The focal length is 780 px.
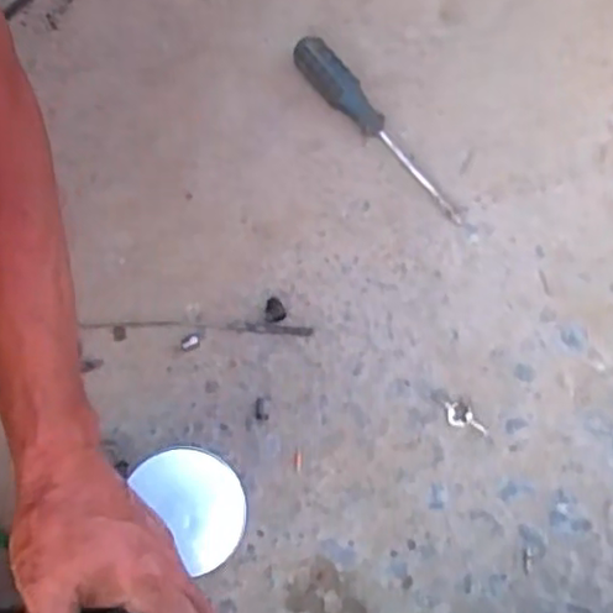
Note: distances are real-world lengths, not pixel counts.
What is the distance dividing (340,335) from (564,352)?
17.0 cm

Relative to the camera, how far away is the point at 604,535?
0.582 meters

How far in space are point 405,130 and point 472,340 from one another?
7.09 inches

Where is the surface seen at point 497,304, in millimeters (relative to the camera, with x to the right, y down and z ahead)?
(144, -1, 617)

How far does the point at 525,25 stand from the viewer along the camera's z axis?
2.264ft

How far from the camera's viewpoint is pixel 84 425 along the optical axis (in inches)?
16.76

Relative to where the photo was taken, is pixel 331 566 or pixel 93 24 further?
pixel 93 24

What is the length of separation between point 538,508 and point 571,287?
17.0 centimetres

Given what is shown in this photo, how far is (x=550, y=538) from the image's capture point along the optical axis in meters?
0.579

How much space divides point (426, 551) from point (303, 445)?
11.4 cm

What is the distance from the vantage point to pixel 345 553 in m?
0.560

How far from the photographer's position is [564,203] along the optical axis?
0.644m

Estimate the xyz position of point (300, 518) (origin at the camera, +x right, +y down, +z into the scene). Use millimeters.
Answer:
(-6, 152, 563)

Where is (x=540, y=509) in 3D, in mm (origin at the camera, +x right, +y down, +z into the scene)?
(167, 147, 583)

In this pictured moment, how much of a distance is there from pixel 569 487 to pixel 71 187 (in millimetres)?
436

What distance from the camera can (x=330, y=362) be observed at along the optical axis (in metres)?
0.593

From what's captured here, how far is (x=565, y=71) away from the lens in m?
0.682

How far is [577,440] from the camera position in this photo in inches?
23.54

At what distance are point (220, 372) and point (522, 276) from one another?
246 mm

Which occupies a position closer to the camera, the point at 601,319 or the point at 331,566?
the point at 331,566
